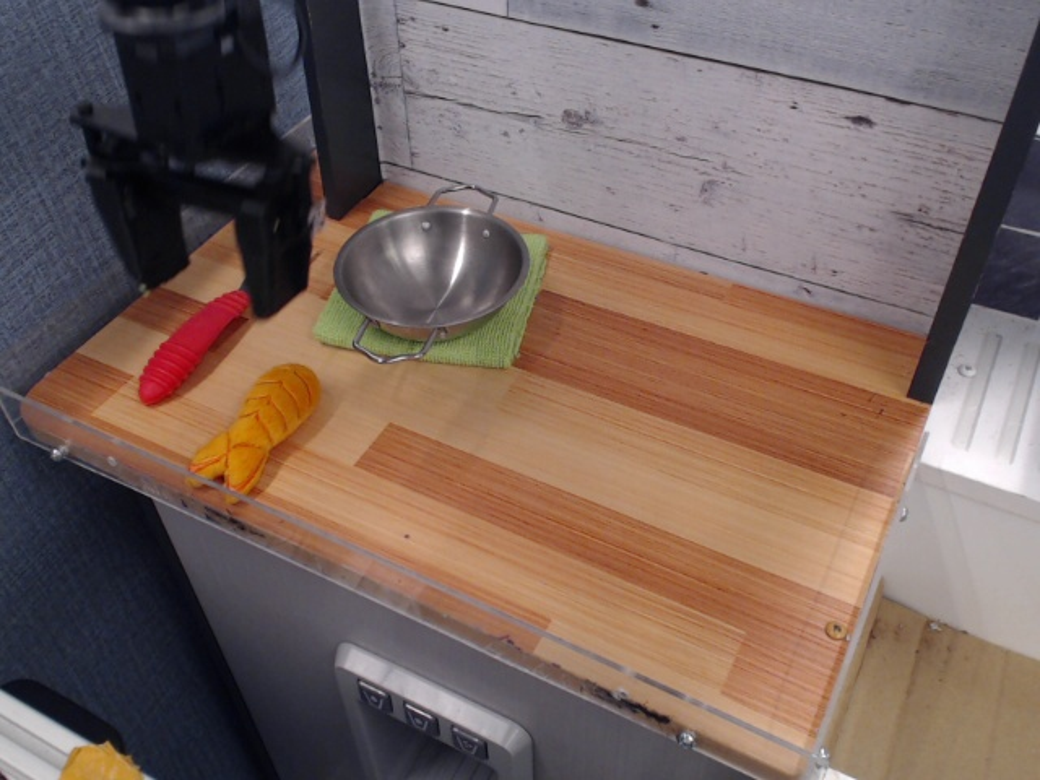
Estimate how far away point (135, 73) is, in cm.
32.8
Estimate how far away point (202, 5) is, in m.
0.321
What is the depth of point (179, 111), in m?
0.330
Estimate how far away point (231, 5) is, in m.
0.332
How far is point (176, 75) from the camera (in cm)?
32.1
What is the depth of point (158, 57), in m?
0.320
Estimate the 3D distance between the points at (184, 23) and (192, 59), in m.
0.014
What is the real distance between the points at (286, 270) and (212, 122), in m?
0.061
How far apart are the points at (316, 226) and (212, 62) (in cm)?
6.3
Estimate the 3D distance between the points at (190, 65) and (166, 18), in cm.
1.6
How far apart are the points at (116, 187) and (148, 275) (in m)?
0.040
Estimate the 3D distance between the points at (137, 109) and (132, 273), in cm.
7.4
